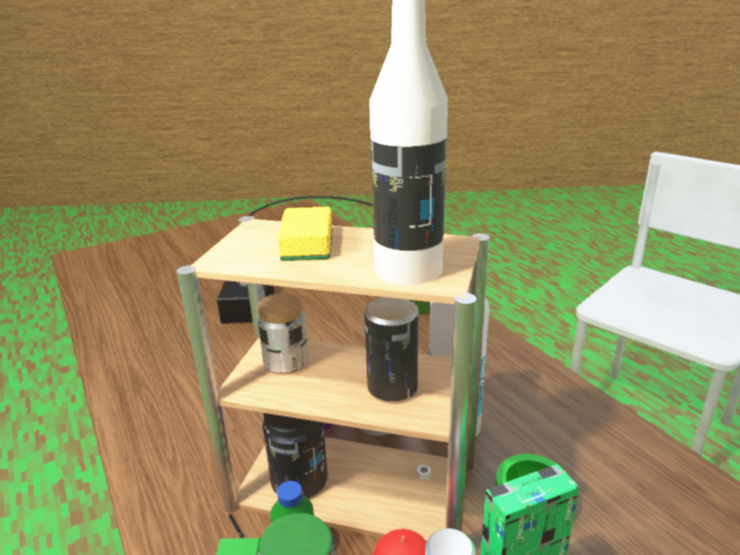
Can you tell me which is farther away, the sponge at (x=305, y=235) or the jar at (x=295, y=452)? The jar
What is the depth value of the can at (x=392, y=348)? 710mm
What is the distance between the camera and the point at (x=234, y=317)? 1301mm
